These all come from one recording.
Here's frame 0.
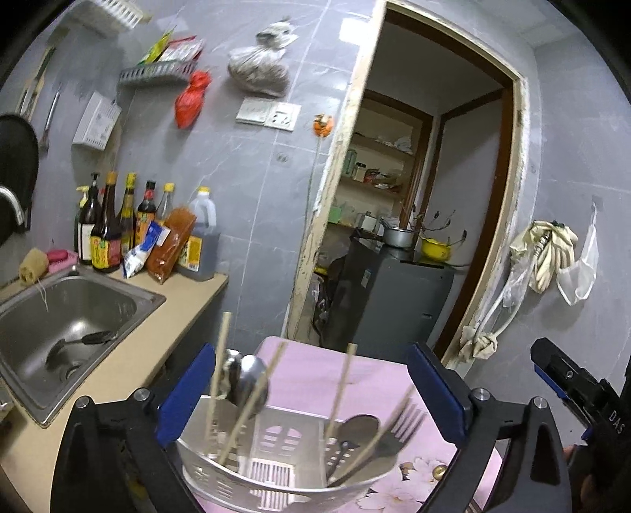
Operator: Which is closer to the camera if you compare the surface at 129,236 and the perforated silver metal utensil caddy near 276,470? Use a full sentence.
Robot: Looking at the surface at 129,236 and the perforated silver metal utensil caddy near 276,470, what sits nearer the lens is the perforated silver metal utensil caddy near 276,470.
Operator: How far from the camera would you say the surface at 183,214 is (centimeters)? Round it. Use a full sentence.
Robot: The surface at 183,214 has a depth from the camera of 57 centimeters.
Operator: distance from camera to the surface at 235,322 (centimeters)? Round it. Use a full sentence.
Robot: Relative to the camera, the surface at 235,322 sits at a depth of 77 centimeters.
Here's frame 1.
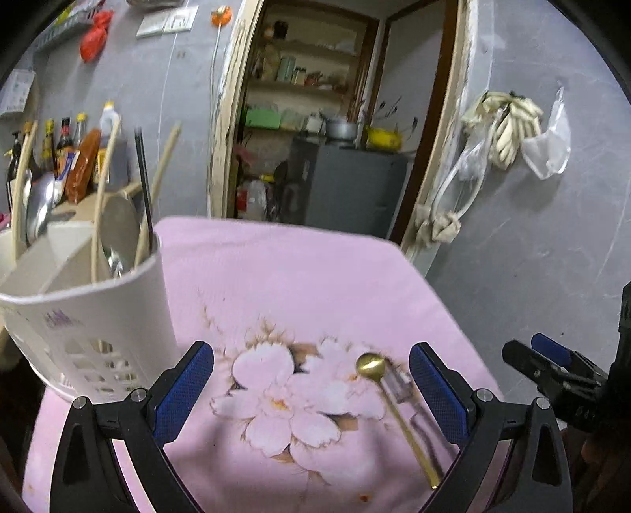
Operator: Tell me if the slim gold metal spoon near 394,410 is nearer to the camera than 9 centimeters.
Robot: No.
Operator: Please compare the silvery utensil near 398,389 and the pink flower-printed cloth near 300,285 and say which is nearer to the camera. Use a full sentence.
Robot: The nearer to the camera, of the silvery utensil near 398,389 and the pink flower-printed cloth near 300,285, is the silvery utensil.
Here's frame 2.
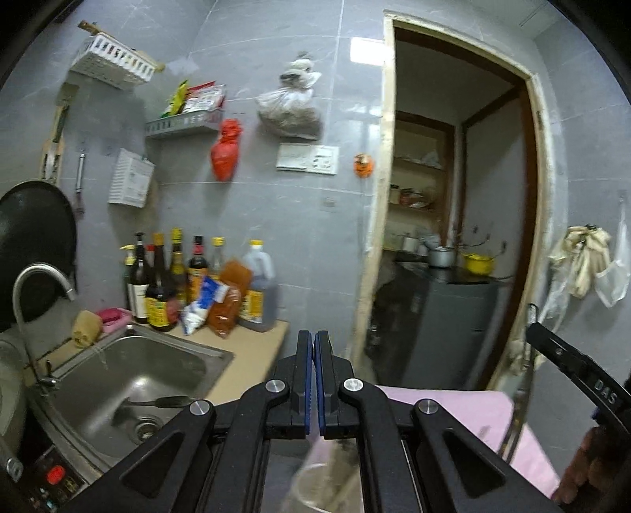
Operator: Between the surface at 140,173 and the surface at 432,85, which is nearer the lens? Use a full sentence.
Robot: Of the surface at 140,173 and the surface at 432,85, the one nearer the lens is the surface at 140,173.
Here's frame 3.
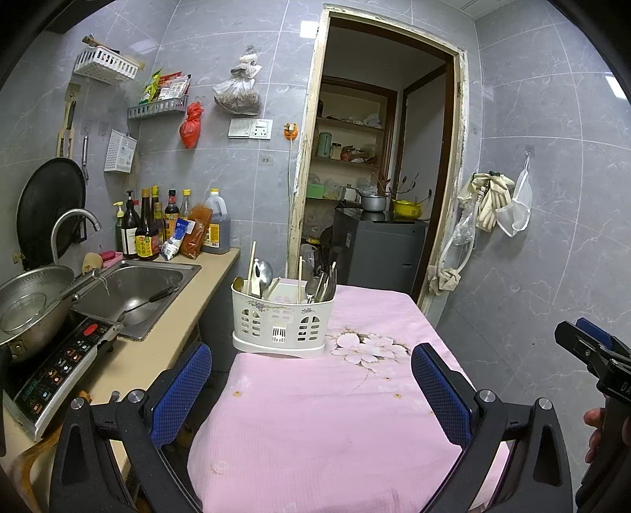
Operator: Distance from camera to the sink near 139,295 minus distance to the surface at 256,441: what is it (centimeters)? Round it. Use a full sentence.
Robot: Taking the surface at 256,441 as the reference, the sink near 139,295 is farther away by 44 centimeters.
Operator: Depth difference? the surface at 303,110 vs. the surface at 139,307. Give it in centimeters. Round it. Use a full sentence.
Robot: From the viewpoint, the surface at 303,110 is farther than the surface at 139,307 by approximately 14 centimeters.
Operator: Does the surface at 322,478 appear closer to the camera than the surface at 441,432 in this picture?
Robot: Yes.
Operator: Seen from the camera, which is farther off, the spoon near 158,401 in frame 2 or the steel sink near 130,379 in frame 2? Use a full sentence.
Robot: Of the two, the spoon near 158,401 in frame 2 and the steel sink near 130,379 in frame 2, the farther is the steel sink.
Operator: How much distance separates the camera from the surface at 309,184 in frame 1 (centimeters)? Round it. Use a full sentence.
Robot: The distance between the camera and the surface at 309,184 in frame 1 comes out to 103 centimeters.
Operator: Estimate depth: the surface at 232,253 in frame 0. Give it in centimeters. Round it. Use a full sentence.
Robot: The picture puts the surface at 232,253 in frame 0 at a depth of 70 centimeters.
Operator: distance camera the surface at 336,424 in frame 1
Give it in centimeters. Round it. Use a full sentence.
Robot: The distance between the lens and the surface at 336,424 in frame 1 is 16 centimeters.
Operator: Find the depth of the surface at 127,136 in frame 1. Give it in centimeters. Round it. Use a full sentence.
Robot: The estimated depth of the surface at 127,136 in frame 1 from the camera is 45 centimeters.
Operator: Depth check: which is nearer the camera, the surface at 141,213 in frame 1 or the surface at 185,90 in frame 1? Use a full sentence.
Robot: Between the surface at 141,213 in frame 1 and the surface at 185,90 in frame 1, the one closer to the camera is the surface at 185,90 in frame 1.
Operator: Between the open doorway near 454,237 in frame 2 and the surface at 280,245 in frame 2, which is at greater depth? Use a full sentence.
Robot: For the open doorway near 454,237 in frame 2 versus the surface at 280,245 in frame 2, the deeper object is the open doorway near 454,237 in frame 2.
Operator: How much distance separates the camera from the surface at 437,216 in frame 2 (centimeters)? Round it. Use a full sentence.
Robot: The distance between the camera and the surface at 437,216 in frame 2 comes out to 183 centimeters.
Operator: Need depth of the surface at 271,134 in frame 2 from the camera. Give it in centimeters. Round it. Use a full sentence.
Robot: The estimated depth of the surface at 271,134 in frame 2 from the camera is 63 centimeters.
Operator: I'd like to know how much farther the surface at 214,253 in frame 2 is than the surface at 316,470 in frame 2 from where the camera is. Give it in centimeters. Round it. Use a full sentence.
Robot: Relative to the surface at 316,470 in frame 2, the surface at 214,253 in frame 2 is further back by 53 centimeters.
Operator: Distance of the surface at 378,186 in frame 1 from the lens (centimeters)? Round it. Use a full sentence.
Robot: The camera sees the surface at 378,186 in frame 1 at a depth of 110 centimeters.
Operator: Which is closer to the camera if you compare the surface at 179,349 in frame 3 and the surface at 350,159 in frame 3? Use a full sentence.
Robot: The nearer to the camera, of the surface at 179,349 in frame 3 and the surface at 350,159 in frame 3, is the surface at 179,349 in frame 3.
